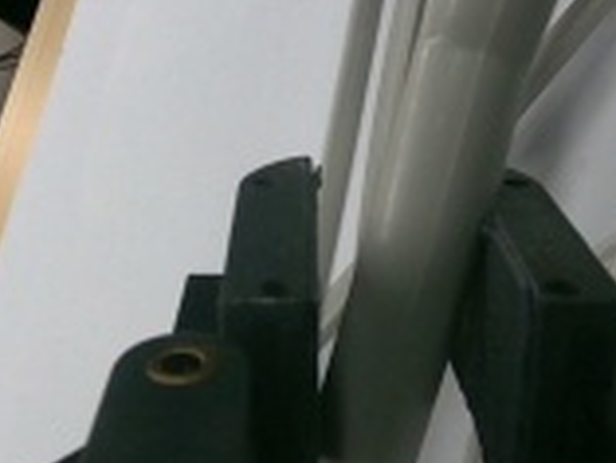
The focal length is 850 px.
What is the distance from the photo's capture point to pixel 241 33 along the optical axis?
0.348 metres

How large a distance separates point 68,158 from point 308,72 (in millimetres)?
154

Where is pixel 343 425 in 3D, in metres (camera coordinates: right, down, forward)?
(0.004, 0.021, 0.093)

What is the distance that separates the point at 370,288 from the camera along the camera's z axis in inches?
3.60

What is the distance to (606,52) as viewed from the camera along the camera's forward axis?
225 mm

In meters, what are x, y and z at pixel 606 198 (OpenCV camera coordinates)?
(0.074, -0.008, 0.209)

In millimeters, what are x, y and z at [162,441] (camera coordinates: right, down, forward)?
(-11, 15, 64)

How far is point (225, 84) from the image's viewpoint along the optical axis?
34.3 centimetres

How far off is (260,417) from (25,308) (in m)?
0.325

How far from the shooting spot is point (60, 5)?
541mm

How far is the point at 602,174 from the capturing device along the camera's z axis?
21.2cm

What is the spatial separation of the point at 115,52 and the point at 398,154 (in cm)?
35.5

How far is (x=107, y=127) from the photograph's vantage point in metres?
0.395

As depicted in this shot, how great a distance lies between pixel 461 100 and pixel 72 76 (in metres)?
0.390

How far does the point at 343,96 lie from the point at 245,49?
0.298ft

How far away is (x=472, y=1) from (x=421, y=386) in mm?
41

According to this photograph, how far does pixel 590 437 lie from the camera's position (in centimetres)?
7.8

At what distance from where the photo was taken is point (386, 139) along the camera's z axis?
9.2cm
